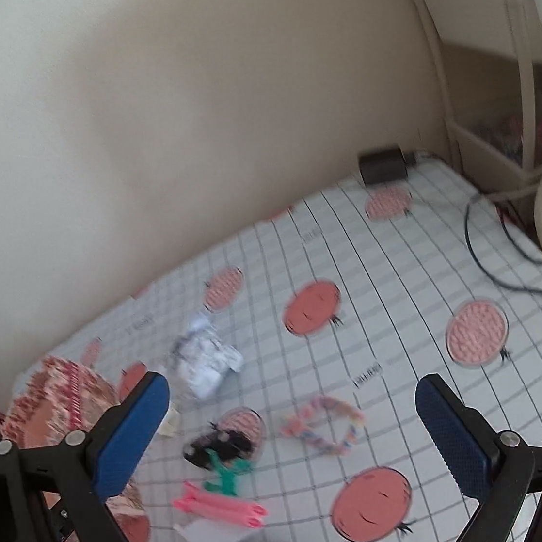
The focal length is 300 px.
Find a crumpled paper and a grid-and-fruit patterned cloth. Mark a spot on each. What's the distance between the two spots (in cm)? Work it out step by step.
Crumpled paper: at (207, 362), depth ≈ 29.4 cm
Grid-and-fruit patterned cloth: at (406, 294), depth ≈ 29.9 cm
Gap in the image plane ≈ 21.9 cm
Depth gap = 29.9 - 29.4 = 0.5 cm
Straight-line distance = √(gap in the image plane² + depth gap²) = √(21.9² + 0.5²) = 21.9 cm
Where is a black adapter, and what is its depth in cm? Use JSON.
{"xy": [382, 166], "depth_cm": 39.2}
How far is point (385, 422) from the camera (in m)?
0.233
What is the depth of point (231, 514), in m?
0.186
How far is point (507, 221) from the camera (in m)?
0.295
